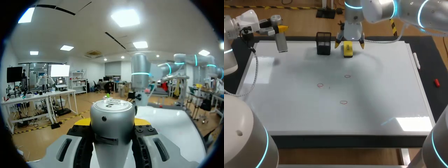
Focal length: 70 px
Question: So how far away from us is the spot at pixel (128, 53) in this picture? Tell me briefly.
Answer: It's about 13.1 feet away.

Question: Work out how far the probe at (112, 129) is from the camera's viewpoint. Tell me briefly.
Answer: The probe at (112, 129) sits about 0.2 feet away.

Question: How far into the scene is the spot at pixel (80, 45), counting from the camera? Tell me briefly.
Answer: 9.2 feet or so.

Question: Guess how far the spot at pixel (111, 127) is from the lens. Tell me briefly.
Answer: About 0.2 feet.

Question: The spot at pixel (88, 27) closer than 10 feet to the lens? Write 1 for yes and 0 for no.
Answer: 1

